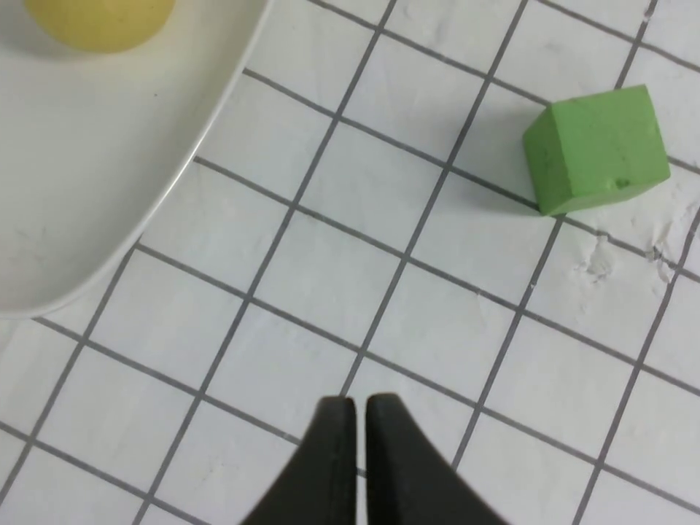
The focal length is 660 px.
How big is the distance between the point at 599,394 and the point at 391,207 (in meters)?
0.106

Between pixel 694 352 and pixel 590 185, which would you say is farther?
pixel 694 352

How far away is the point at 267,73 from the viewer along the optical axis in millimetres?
269

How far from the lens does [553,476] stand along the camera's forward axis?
24.7 centimetres

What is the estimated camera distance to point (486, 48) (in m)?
0.274

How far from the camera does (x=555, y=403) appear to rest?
25.1 cm

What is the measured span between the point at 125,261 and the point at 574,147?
17.1cm

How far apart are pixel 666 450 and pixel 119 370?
207 millimetres

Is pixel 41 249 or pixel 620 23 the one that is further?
pixel 620 23

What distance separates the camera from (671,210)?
264mm

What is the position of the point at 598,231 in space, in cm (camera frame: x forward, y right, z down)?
(26.2, 9.7, -1.2)

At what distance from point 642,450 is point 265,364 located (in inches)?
5.67

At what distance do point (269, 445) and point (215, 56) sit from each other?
0.497ft

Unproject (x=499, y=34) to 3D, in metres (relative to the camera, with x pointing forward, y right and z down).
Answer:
(0.275, 0.061, -0.093)

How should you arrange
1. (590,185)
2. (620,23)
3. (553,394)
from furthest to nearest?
(620,23)
(553,394)
(590,185)

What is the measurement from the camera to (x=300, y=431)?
0.247 meters

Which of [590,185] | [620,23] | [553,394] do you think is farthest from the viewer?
[620,23]

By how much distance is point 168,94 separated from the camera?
0.260 meters

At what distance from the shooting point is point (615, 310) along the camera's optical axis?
0.844ft

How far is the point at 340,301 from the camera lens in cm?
25.5

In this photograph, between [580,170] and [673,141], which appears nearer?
[580,170]

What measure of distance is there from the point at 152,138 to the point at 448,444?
0.163 metres

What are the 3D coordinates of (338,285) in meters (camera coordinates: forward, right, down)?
(0.256, -0.004, 0.009)
